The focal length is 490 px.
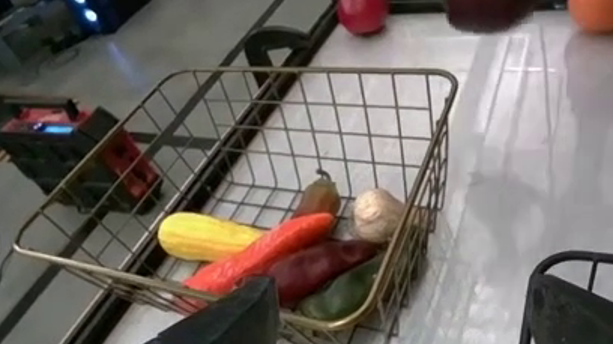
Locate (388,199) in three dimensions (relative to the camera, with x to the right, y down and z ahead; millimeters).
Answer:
(69, 23, 403)

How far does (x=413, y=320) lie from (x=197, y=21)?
124.17 inches

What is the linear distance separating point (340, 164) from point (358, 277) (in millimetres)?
183

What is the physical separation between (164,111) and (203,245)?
7.253 ft

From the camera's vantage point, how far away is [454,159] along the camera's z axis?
0.468 meters

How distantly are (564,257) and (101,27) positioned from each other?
12.600ft

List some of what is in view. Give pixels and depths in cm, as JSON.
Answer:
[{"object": "bronze basket", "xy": [308, 226], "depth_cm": 38.5}]

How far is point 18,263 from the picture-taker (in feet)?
6.507

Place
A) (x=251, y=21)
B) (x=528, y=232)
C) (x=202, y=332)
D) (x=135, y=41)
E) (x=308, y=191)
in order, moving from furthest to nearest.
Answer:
1. (x=135, y=41)
2. (x=251, y=21)
3. (x=308, y=191)
4. (x=528, y=232)
5. (x=202, y=332)

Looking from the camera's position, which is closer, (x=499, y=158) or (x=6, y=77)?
(x=499, y=158)

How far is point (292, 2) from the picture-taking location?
3040 mm

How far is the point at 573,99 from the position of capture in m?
0.480

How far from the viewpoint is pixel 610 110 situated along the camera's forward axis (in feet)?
1.489

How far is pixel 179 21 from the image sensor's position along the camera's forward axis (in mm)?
3313

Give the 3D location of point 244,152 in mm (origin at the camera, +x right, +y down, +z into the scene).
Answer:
(-69, -21, 566)

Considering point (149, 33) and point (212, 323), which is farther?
point (149, 33)

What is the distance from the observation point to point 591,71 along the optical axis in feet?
1.648

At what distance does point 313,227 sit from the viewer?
0.384 m
